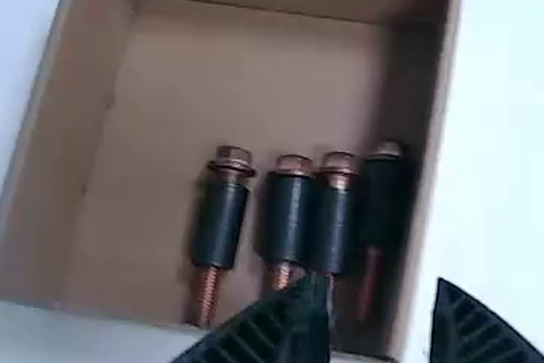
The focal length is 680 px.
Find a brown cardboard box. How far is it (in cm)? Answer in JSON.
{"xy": [198, 38], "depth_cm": 31.1}
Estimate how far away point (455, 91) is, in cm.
30.0
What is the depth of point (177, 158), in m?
0.297
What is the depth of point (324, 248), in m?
0.269
